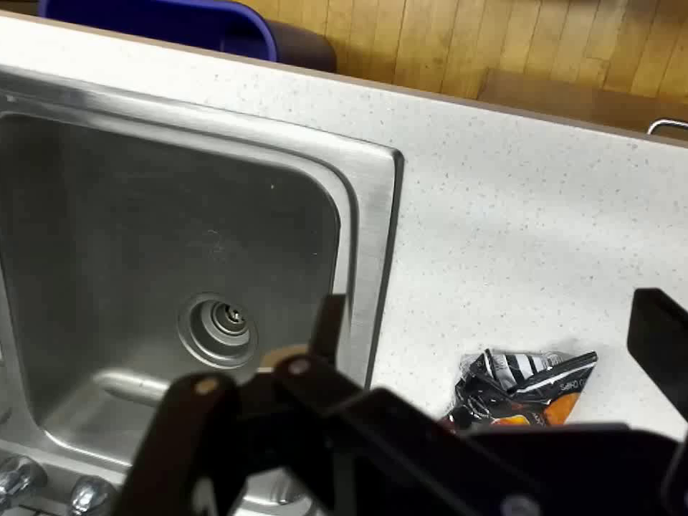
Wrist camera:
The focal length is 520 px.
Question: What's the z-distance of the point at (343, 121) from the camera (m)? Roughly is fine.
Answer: The distance from the camera to the point at (343, 121) is 0.42 metres.

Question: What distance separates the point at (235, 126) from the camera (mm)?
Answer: The range from the camera to the point at (235, 126) is 443 millimetres.

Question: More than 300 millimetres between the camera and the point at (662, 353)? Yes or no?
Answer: No.

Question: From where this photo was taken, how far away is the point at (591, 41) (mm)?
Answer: The point at (591, 41) lies at roughly 1104 millimetres from the camera.

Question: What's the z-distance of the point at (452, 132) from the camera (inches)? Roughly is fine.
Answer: From the viewpoint of this photo, the point at (452, 132) is 16 inches away.

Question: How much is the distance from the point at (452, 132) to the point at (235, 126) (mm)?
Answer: The point at (235, 126) lies at a distance from the point at (452, 132) of about 179 millimetres.

